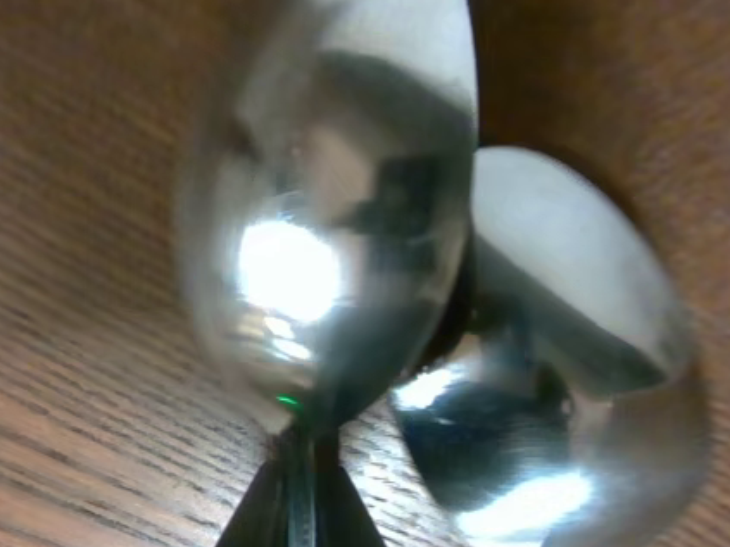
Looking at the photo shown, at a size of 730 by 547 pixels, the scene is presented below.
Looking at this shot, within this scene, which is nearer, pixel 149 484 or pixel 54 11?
pixel 54 11

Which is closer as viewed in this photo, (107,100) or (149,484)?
(107,100)

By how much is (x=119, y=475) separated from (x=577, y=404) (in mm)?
77

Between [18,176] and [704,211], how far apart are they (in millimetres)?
103

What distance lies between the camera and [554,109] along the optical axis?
8.3cm

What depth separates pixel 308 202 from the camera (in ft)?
0.236

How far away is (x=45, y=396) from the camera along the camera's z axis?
89mm

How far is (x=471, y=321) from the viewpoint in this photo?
80mm

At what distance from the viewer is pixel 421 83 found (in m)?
0.071

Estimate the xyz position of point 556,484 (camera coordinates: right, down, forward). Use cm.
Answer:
(2.8, 3.2, 8.7)

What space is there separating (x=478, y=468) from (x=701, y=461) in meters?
0.044

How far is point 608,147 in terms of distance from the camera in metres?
0.085

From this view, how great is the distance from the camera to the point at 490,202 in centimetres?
7.7

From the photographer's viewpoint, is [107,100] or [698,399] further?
[698,399]

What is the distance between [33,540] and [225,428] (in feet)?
0.151

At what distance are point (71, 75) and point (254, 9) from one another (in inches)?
1.07

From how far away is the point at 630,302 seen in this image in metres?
0.083

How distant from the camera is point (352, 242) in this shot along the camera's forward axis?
7.2 cm

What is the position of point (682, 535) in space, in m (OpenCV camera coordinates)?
(0.059, 0.049, 0.110)

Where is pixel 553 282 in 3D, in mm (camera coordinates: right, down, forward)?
(25, 1, 80)
